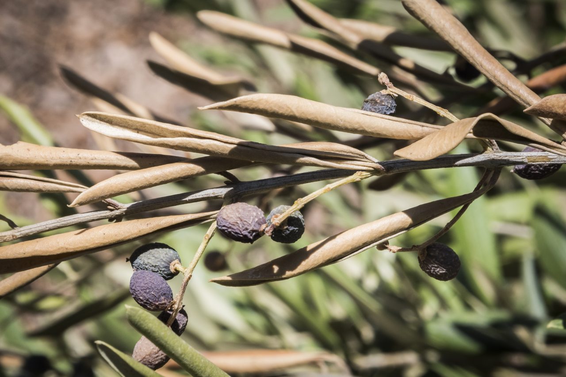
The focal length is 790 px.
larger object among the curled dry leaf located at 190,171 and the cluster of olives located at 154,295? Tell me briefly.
In real life, the curled dry leaf.
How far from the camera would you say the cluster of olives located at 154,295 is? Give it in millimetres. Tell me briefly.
Approximately 168mm.
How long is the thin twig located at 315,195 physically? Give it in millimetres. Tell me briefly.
About 25mm, I think.
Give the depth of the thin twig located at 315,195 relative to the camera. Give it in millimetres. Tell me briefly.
158mm.
